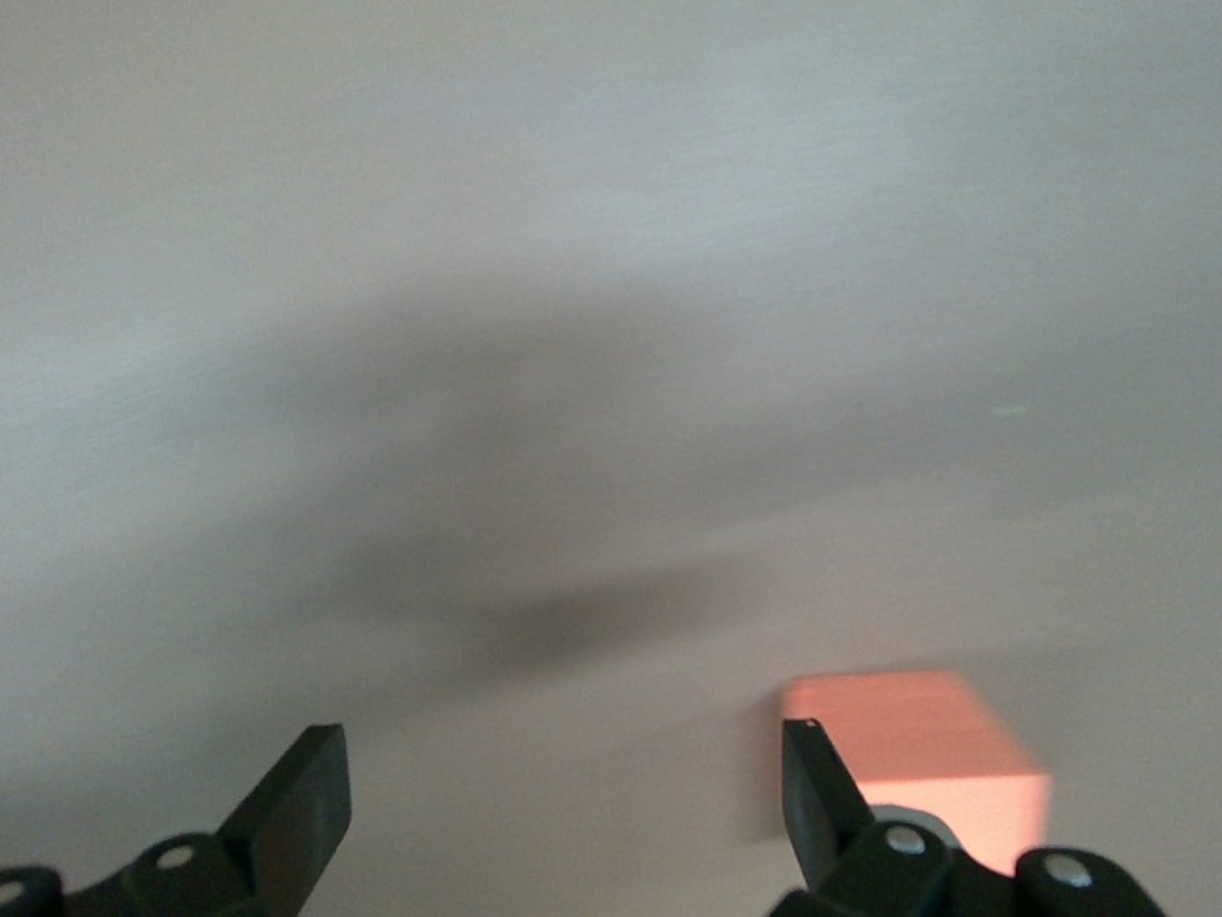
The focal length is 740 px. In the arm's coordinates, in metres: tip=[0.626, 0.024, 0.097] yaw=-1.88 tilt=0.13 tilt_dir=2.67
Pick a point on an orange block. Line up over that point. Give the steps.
Orange block: pixel (913, 755)
Going straight down, the gripper lands at: (588, 557)
Offset right in the picture ≈ 0.104 m
Offset up in the picture ≈ -0.050 m
Picture right, in the arm's axes = (cos(yaw), sin(yaw)) = (cos(-1.88), sin(-1.88)) = (-0.304, -0.953)
Picture up, in the arm's axes = (-sin(yaw), cos(yaw)) = (0.953, -0.304)
Move = offset right × picture right + offset up × picture up = 0.104 × (-0.304, -0.953) + (-0.050) × (0.953, -0.304) = (-0.079, -0.084) m
Goal = tip + move = (0.626, 0.024) + (-0.079, -0.084) = (0.547, -0.060) m
Distance to move = √((-0.079)² + (-0.084)²) = 0.115 m
Lined up before moving (within 0.02 m)? 0.115 ≥ 0.02, so no
